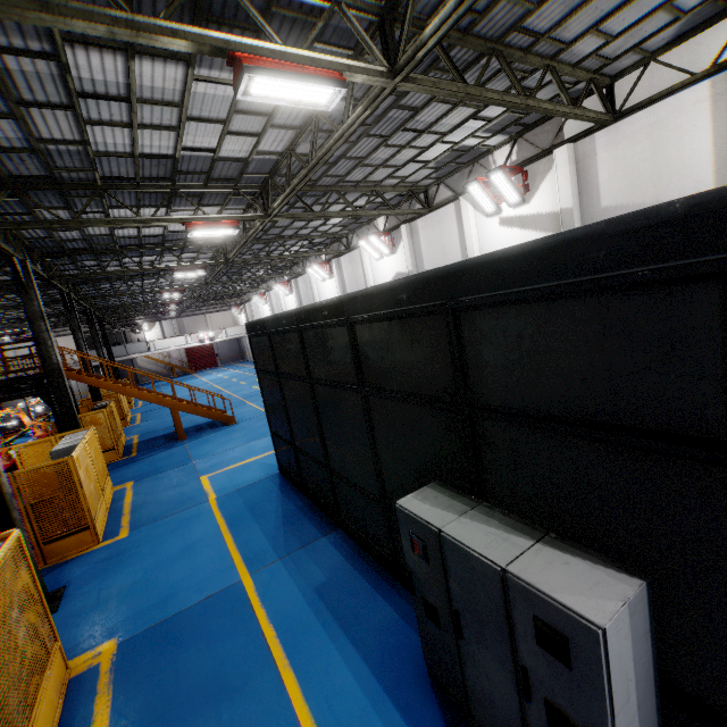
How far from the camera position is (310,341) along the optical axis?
6617mm

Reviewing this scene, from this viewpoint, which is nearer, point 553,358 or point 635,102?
point 553,358

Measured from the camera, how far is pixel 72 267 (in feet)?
61.6

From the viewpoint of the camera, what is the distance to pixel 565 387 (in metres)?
2.70

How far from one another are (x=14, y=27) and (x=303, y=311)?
5739 mm

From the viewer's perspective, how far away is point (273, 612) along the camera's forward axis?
560 centimetres

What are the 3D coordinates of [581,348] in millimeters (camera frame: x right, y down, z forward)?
(1515, -107, 2531)

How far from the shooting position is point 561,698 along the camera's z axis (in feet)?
8.25

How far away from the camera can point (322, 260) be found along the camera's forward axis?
2672cm

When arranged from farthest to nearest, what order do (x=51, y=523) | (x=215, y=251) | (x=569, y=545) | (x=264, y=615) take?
(x=215, y=251)
(x=51, y=523)
(x=264, y=615)
(x=569, y=545)

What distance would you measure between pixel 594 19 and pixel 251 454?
14560 mm

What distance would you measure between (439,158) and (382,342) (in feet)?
38.3

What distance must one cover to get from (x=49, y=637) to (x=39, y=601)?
0.65 meters

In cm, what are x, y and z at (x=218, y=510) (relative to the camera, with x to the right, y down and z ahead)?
(-368, 374, 924)

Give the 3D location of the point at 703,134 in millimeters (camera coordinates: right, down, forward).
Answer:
(8080, -5436, 8633)

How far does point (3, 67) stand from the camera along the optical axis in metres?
5.90

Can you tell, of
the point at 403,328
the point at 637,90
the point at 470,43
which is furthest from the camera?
the point at 637,90

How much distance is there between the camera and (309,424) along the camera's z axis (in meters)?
7.74

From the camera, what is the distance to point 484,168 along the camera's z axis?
13.7 m

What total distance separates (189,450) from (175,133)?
1131cm

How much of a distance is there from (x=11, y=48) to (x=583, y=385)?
29.7ft

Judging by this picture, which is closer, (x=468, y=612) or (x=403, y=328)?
(x=468, y=612)

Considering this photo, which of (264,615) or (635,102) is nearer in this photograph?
(264,615)
